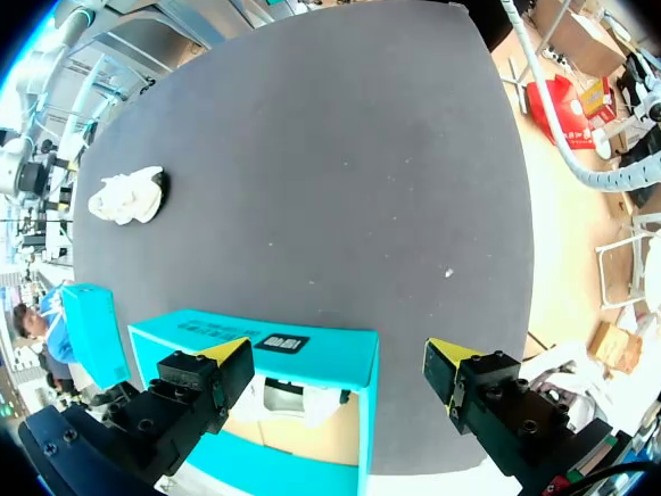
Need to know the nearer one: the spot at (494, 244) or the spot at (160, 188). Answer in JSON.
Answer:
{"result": "spot at (494, 244)"}
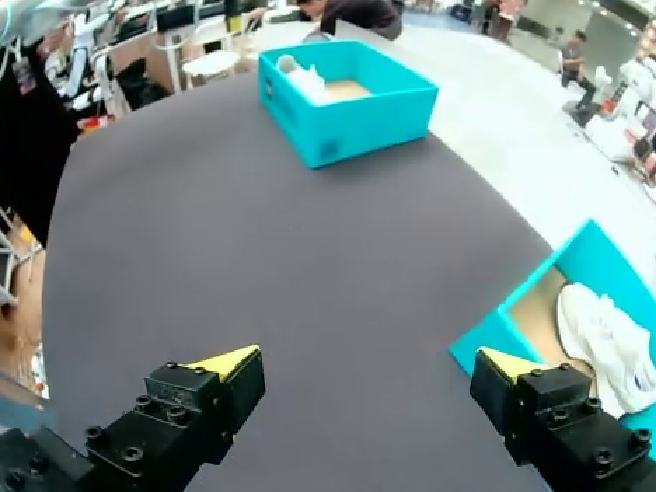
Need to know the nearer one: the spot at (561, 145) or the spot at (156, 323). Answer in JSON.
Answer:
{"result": "spot at (156, 323)"}
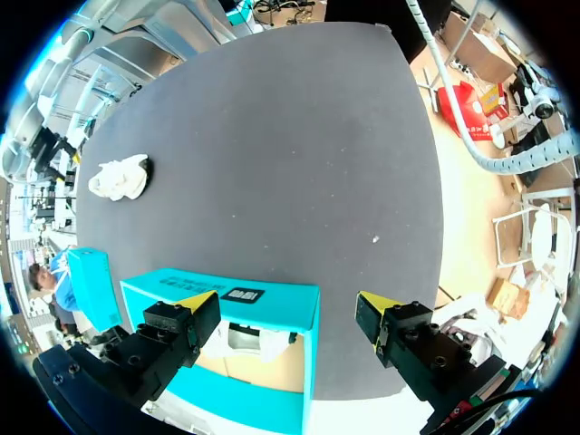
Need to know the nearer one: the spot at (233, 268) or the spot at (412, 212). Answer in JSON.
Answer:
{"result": "spot at (412, 212)"}
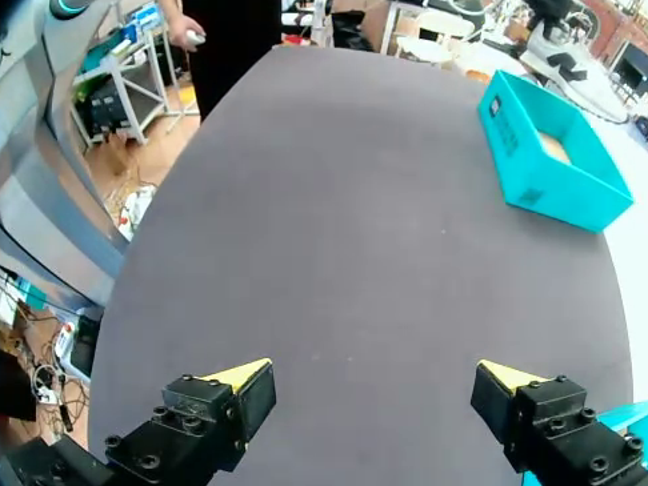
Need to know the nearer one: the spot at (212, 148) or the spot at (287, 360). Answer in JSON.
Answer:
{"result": "spot at (287, 360)"}
